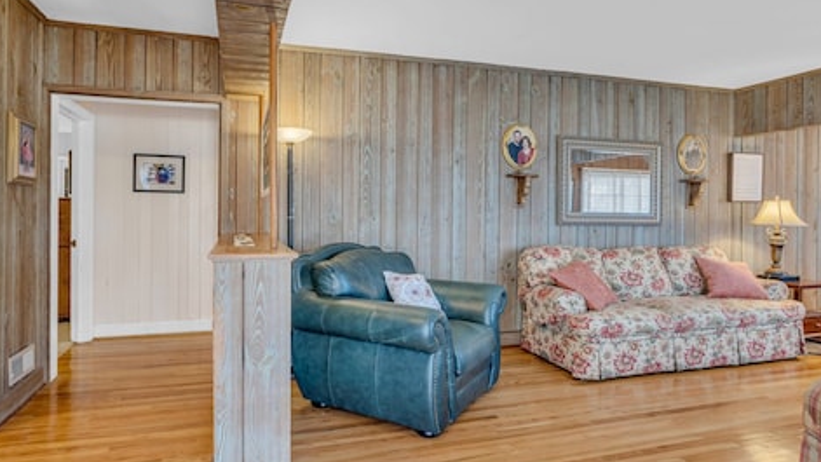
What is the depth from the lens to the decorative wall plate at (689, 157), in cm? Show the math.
Edges: (691, 134), (691, 176)
Actual span across the view: about 39.6 cm
Span in pixels = 176 - 134 = 42 px
Focal length: about 510 px
Distance from the camera = focal length * actual span / span in pixels = 510 * 39.6 / 42 = 480.9 cm
